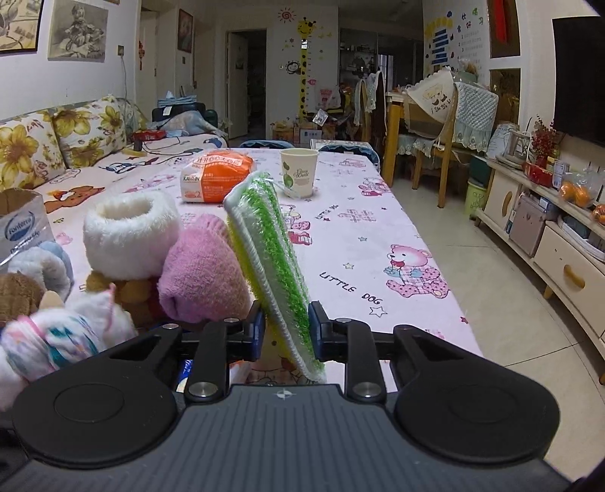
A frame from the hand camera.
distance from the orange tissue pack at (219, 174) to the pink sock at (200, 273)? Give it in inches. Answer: I'd say 11.1 inches.
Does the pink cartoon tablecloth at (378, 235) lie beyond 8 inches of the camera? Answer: yes
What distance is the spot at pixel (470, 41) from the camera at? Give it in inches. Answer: It's about 53.7 inches away.
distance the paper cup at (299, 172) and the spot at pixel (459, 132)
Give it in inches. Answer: My estimate is 54.3 inches.
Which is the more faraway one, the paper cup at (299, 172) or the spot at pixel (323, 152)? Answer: It would be the spot at pixel (323, 152).
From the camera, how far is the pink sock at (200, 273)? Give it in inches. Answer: The depth is 5.4 inches.
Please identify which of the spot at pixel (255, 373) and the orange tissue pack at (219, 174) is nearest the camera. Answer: Going with the spot at pixel (255, 373).
